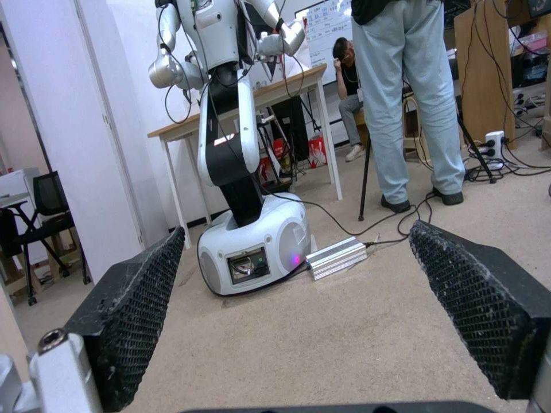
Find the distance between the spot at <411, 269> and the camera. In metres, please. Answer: The depth is 1.03 metres.
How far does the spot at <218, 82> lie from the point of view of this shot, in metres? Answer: That's 1.39 metres.
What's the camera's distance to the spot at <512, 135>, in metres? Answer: It's roughly 1.78 metres from the lens.
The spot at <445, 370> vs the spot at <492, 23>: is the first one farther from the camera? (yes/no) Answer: No
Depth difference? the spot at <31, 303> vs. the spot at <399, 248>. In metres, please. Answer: 1.11 metres more distance.
